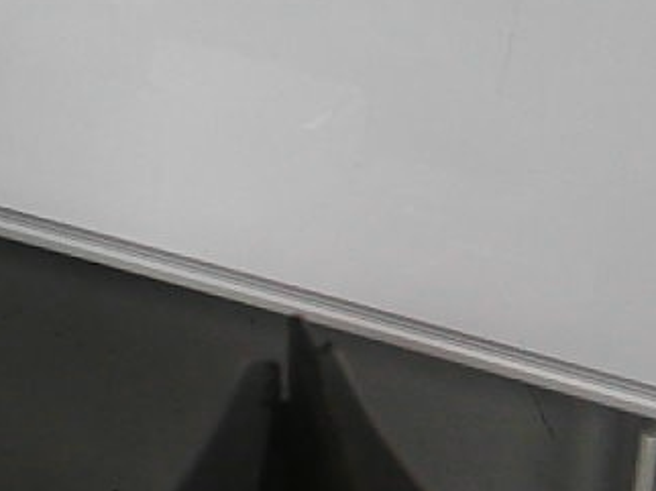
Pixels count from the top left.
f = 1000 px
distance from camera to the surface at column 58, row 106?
44.5 centimeters
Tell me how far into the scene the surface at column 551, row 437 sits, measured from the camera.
116.5 centimeters
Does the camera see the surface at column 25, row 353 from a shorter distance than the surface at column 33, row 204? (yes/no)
no
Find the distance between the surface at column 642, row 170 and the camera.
40.8 centimeters
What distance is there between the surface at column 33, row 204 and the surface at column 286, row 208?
12.7 centimeters
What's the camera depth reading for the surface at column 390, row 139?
42.3 centimeters
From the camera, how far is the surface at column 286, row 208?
45.4 centimeters
